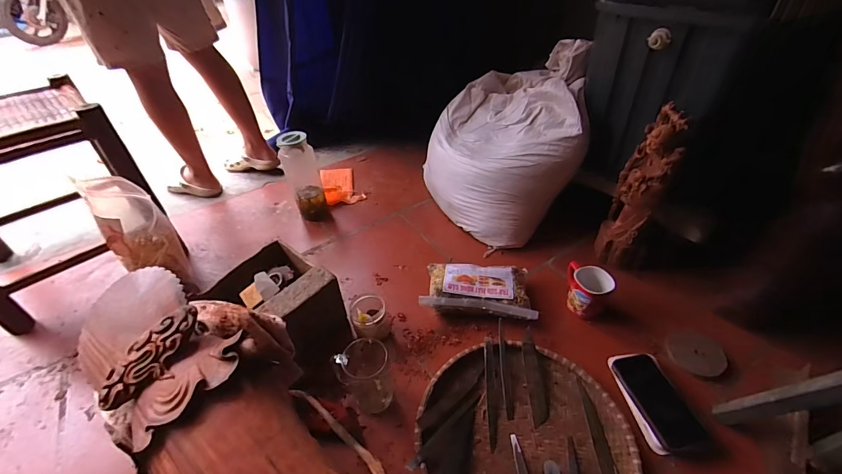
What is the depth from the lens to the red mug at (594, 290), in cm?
76.9
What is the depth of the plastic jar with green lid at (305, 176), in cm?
102.4
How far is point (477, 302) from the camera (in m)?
0.77
